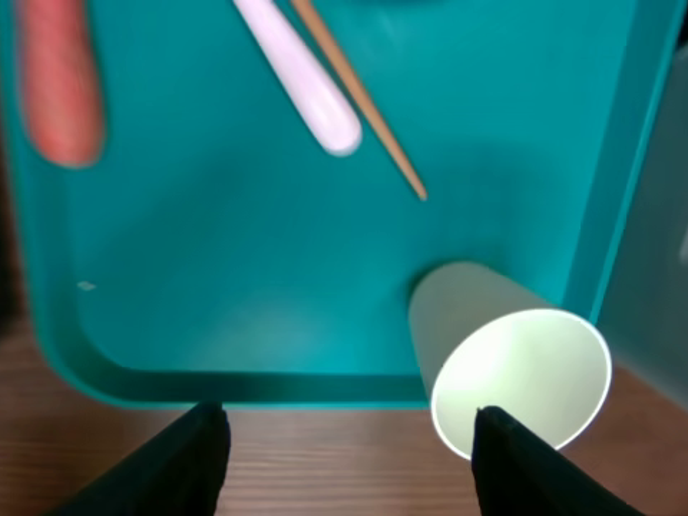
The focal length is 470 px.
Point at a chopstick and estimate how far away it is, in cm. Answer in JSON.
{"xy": [356, 91], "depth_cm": 22.0}
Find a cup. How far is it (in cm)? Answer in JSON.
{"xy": [512, 353], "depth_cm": 23.0}
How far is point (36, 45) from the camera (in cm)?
18.2
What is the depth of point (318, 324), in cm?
26.3
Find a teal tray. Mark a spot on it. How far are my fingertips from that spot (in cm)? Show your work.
Where the fingertips would meet: pixel (348, 424), depth ≈ 9.5 cm
Teal tray: pixel (247, 245), depth ≈ 24.2 cm
Ahead = object depth − fingertip depth = 24.2 − 9.5 = 14.7 cm
Right of the fingertips ≈ -5.4 cm
Down from the fingertips ≈ -4.1 cm
Total distance = √(ahead² + right² + down²) = √(14.7² + (-5.4)² + (-4.1)²) = 16.2 cm
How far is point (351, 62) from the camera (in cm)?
21.9
